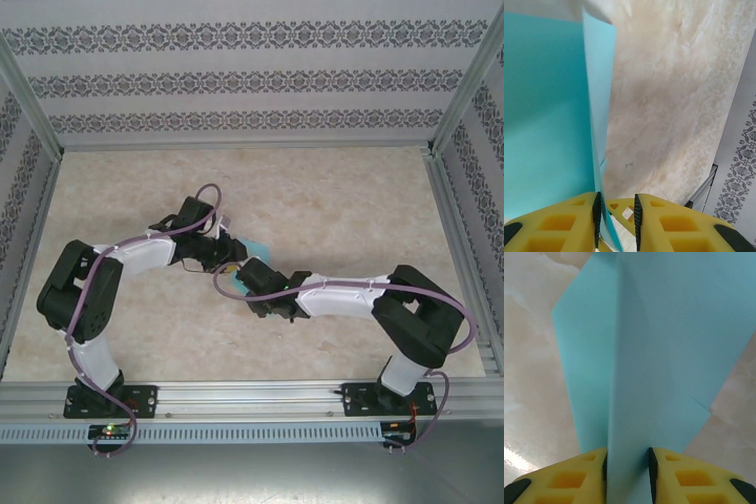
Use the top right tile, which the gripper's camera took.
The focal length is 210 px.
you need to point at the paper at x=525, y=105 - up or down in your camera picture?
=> Up.
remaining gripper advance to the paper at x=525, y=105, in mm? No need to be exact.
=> 38 millimeters.
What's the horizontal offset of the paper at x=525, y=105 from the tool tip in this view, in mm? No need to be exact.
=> Left 51 millimeters.
